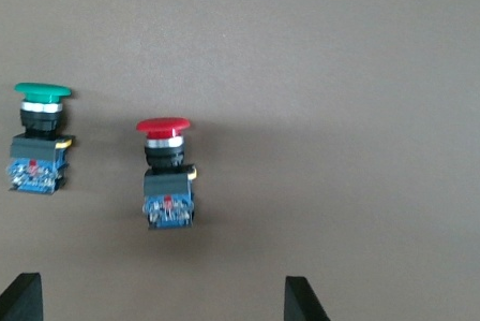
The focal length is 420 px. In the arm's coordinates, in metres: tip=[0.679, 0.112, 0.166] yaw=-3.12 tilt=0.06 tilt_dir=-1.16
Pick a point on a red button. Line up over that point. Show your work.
Red button: at (165, 176)
Where the gripper would land: (181, 207)
Gap right in the picture ≈ -0.011 m
Gap up in the picture ≈ 0.023 m
Picture right, in the arm's axes = (cos(yaw), sin(yaw)) = (cos(-3.12), sin(-3.12)) = (-1.000, -0.022)
Picture up, in the arm's axes = (-sin(yaw), cos(yaw)) = (0.022, -1.000)
Move = gap right × picture right + gap up × picture up = -0.011 × (-1.000, -0.022) + 0.023 × (0.022, -1.000) = (0.012, -0.023) m
Goal = tip + move = (0.679, 0.112) + (0.012, -0.023) = (0.691, 0.089) m
Distance to move = √(0.012² + (-0.023)²) = 0.026 m
Already lined up (within 0.02 m)? 0.026 ≥ 0.02, so no
